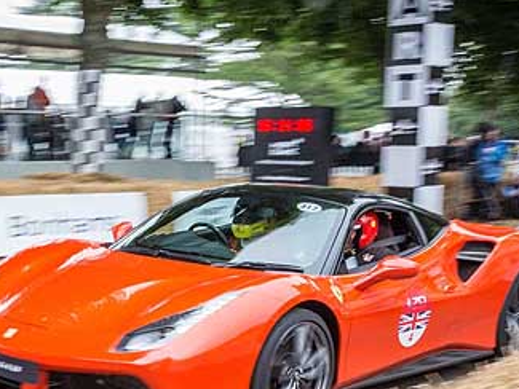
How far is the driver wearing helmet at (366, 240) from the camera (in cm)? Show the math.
Edge pixels: (369, 210), (369, 263)
True size ≈ 31.1 cm
Size in pixels = 263 − 210 = 53 px
Focal length ≈ 910 px
Distance from the camera = focal length × true size / size in pixels = 910 × 31.1 / 53 = 534.0 cm
